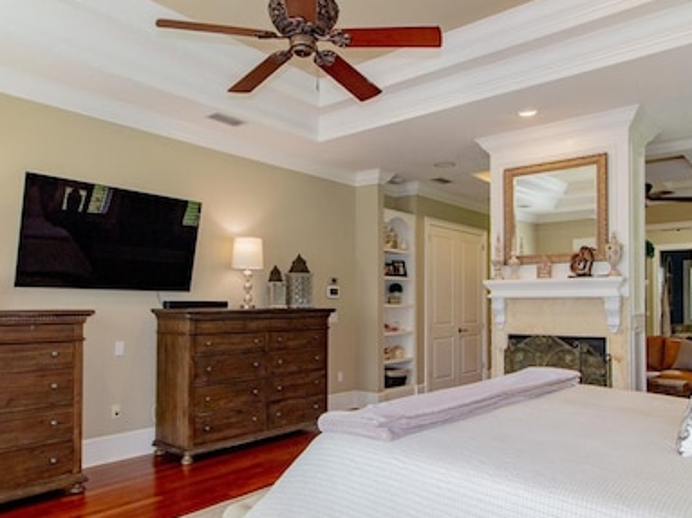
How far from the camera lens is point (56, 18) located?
342 cm

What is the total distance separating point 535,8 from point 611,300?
228cm

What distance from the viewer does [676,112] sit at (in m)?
4.51

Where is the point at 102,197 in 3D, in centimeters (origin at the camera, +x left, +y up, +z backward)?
(184, 46, -417)

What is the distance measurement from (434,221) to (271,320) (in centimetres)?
349

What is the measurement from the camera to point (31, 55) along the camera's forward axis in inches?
137

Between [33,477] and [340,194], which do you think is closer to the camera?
[33,477]

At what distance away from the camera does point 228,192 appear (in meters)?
5.17

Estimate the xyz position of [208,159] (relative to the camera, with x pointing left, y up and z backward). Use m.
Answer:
(1.24, 0.88, -5.02)

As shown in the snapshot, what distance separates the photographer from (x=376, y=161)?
238 inches

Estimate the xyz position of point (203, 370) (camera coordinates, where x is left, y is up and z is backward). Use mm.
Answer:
(1110, -873, -4252)

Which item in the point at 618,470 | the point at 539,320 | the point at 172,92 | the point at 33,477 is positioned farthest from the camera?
the point at 539,320

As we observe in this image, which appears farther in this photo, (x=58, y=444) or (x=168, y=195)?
(x=168, y=195)

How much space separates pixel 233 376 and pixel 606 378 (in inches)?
118

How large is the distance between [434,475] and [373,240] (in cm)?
493

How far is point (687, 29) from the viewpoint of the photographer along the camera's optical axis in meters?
3.35

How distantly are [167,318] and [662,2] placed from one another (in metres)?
3.91

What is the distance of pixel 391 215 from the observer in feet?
23.5

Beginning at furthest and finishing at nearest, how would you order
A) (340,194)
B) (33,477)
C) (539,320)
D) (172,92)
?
(340,194) → (539,320) → (172,92) → (33,477)

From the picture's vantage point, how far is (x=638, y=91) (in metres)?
4.08

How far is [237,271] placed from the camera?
525 cm

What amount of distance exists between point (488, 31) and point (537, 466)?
10.4 ft

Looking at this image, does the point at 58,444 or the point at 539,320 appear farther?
the point at 539,320
